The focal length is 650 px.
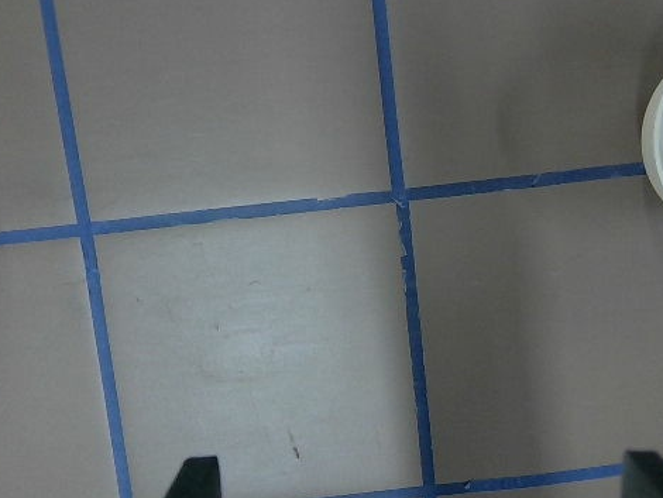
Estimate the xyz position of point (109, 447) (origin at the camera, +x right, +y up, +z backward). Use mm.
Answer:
(-174, -156, -528)

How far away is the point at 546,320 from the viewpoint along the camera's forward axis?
1.650 ft

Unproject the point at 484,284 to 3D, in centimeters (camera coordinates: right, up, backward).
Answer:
(11.8, -2.7, -50.0)

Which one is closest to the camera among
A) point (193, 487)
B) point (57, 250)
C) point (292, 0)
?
point (193, 487)

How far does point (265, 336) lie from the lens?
0.511 m

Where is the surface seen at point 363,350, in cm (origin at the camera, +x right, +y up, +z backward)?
(2.5, -7.9, -51.0)

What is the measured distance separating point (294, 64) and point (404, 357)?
0.238 metres

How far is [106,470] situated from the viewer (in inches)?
20.89

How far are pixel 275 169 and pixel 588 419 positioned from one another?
1.033 feet

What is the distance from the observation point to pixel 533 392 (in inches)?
20.14

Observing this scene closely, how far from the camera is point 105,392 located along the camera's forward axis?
521 mm

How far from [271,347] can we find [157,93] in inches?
8.24

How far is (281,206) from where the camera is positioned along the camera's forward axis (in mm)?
496

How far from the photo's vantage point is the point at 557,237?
0.494 m

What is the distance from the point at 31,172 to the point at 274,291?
20.0 centimetres

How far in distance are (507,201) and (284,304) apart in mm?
188

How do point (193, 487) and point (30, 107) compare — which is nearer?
point (193, 487)

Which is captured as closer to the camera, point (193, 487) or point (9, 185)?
point (193, 487)

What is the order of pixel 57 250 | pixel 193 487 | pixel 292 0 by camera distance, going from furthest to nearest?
pixel 57 250, pixel 292 0, pixel 193 487

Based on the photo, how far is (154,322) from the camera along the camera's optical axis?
20.16 inches

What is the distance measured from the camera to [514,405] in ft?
1.684

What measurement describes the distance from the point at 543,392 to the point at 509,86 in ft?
0.785

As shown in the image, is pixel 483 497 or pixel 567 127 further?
pixel 483 497
